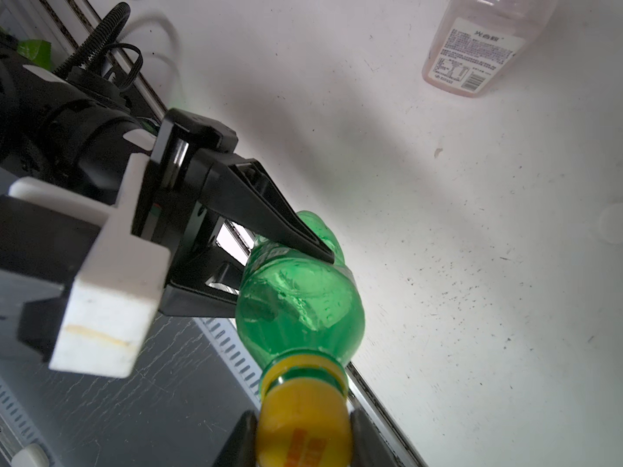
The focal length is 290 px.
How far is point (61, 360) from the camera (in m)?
0.080
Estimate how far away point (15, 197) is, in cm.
8.2
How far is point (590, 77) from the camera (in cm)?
29.1
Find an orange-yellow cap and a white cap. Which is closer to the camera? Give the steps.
Orange-yellow cap: pixel (302, 441), depth ≈ 7.9 cm
White cap: pixel (618, 222), depth ≈ 30.0 cm
Depths: 7.9 < 30.0
Closer: orange-yellow cap
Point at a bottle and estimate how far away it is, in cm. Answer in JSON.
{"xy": [299, 299], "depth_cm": 12.9}
